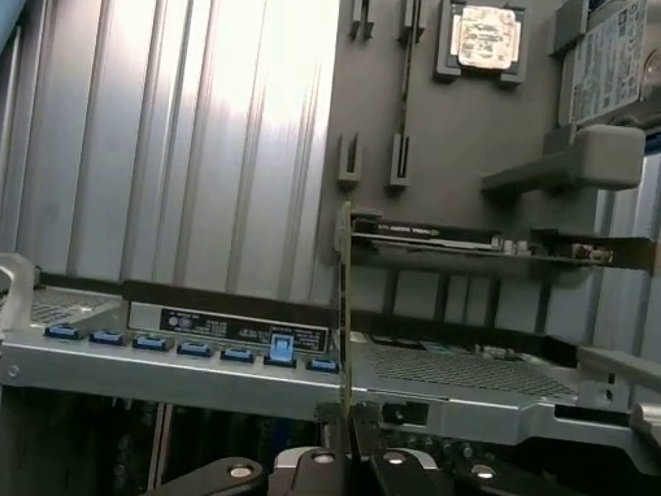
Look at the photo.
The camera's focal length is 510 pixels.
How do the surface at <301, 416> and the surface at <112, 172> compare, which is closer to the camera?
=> surface at <301, 416>
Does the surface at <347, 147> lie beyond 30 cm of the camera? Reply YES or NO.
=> YES.
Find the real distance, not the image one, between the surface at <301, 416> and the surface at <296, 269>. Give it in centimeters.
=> 17.3
